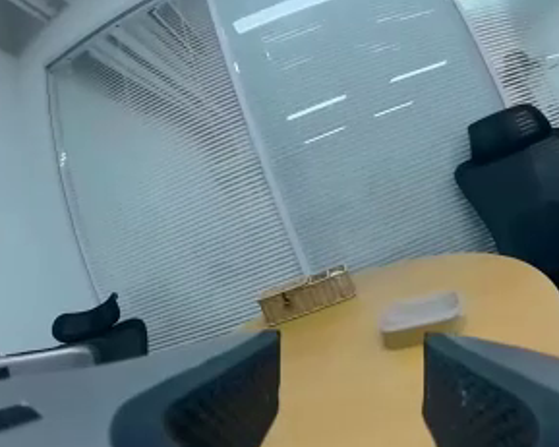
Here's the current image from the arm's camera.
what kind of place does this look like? an office or meeting room
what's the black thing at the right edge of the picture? an office chair with a headrest
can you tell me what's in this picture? a tilted view past dark gripper fingers of a yellowish wooden table with a woven basket and a pale box-like item on it, with black chairs and glass walls with blinds behind.
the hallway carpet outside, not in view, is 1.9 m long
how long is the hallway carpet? the hallway carpet is 1.9 m long.
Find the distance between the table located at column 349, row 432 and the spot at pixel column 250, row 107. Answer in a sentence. The direct distance between the table located at column 349, row 432 and the spot at pixel column 250, row 107 works out to 1.21 meters.
